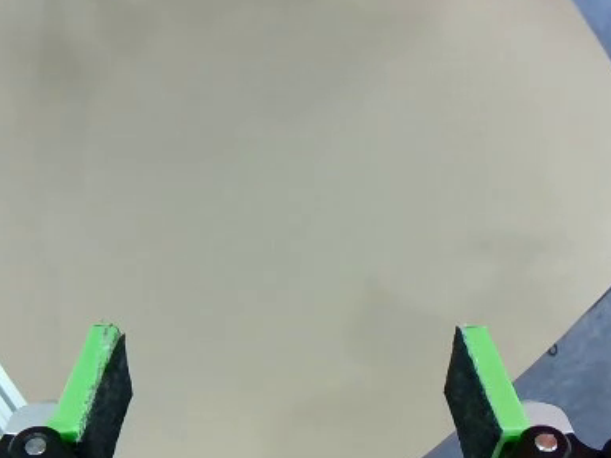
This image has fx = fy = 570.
Query: How far would I have to move to get from the point at 375,27 to the point at 435,187 in a straight line?
[a] 25.9 cm [b] 7.6 cm [c] 14.0 cm [d] 4.1 cm
Result: c
Query: Tell me the distance from the camera to the point at 184,56.
[a] 144.5 cm [b] 42.5 cm [c] 78.4 cm [d] 23.0 cm
Result: b
Query: What's the depth of the point at 605,132 in this frame?
[a] 214.9 cm [b] 23.7 cm [c] 49.4 cm [d] 103.0 cm
Result: c
Query: How far does the camera sit from the point at 103,114?
[a] 80.6 cm [b] 41.2 cm [c] 10.8 cm [d] 21.1 cm
Result: b
Query: How far is the point at 605,132 located from the point at 103,114?
[a] 78.9 cm [b] 44.6 cm [c] 139.7 cm
Result: b
Query: what depth is the point at 338,216 at
[a] 65.7 cm [b] 44.2 cm [c] 29.8 cm [d] 97.6 cm
Result: b
